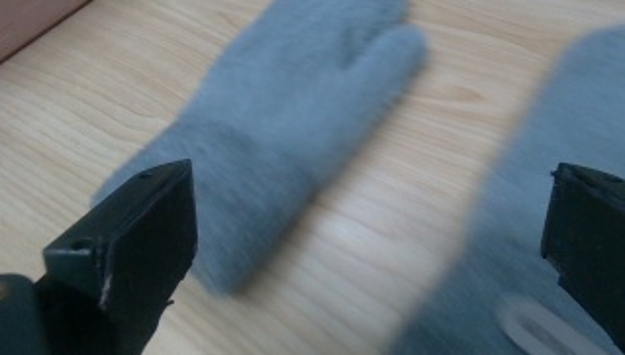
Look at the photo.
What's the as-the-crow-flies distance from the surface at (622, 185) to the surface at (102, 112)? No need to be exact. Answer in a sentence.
As the crow flies, the surface at (622, 185) to the surface at (102, 112) is 26 centimetres.
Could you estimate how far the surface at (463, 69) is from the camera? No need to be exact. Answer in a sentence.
The surface at (463, 69) lies at roughly 24 centimetres from the camera.
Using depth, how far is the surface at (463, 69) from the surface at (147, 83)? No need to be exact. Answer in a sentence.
The distance separating the surface at (463, 69) and the surface at (147, 83) is roughly 19 centimetres.
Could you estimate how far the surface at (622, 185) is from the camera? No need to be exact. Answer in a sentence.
From the viewpoint of this photo, the surface at (622, 185) is 8 centimetres away.
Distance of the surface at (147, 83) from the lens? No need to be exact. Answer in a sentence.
The surface at (147, 83) has a depth from the camera of 27 centimetres.
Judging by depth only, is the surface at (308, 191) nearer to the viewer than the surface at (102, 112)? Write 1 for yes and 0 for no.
1
